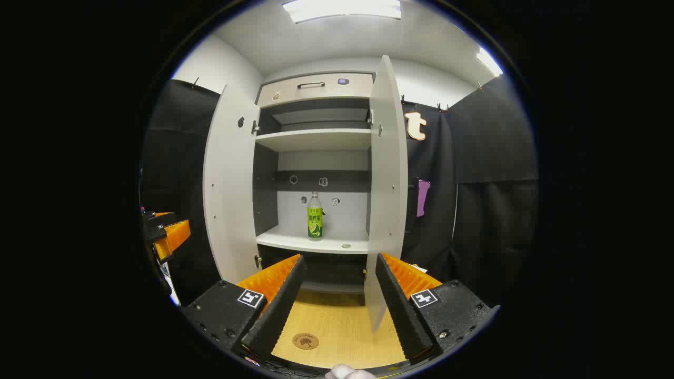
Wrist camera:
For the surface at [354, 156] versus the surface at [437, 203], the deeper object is the surface at [437, 203].
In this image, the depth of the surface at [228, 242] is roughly 43.8 cm.
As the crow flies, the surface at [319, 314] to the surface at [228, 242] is 49.6 cm.
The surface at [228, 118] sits 36.0 cm from the camera.
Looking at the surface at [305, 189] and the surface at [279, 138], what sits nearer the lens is the surface at [279, 138].
